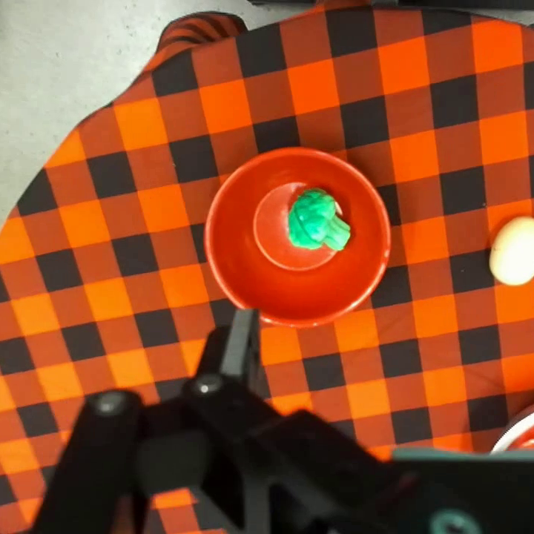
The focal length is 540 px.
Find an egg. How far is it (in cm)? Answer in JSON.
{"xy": [518, 251], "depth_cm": 51.0}
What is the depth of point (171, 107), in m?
0.513
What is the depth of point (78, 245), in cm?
56.1
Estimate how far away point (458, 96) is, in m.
0.495
